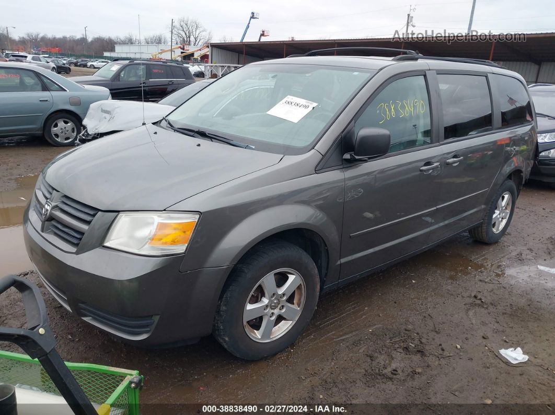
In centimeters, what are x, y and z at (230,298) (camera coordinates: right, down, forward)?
(-25, 49, 235)

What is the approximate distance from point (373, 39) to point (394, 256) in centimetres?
2291

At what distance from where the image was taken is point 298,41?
26141 millimetres

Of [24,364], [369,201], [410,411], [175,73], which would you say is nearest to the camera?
[24,364]

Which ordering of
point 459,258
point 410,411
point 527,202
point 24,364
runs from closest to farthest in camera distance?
1. point 24,364
2. point 410,411
3. point 459,258
4. point 527,202

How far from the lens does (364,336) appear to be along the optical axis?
3021 millimetres

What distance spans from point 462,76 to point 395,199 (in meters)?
1.50

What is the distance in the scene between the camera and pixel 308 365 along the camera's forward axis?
2.70m

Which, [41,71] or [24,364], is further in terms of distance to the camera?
[41,71]

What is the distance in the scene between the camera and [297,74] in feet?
11.0

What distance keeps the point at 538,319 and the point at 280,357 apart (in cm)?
214

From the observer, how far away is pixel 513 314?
11.4 ft

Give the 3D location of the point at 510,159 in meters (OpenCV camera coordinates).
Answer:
(2.36, -0.48, 4.41)

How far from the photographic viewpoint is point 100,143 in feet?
10.1

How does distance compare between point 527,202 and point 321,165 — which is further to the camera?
point 527,202

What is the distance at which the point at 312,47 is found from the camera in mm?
26422

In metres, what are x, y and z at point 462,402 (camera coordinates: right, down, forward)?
(1.05, 1.11, 2.48)

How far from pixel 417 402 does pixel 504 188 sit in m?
2.94

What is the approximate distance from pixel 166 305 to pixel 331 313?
4.98 feet

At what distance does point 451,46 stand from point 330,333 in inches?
913

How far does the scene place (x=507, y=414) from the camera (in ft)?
7.95

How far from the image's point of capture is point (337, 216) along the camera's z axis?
2783mm

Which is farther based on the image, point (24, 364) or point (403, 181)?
point (403, 181)
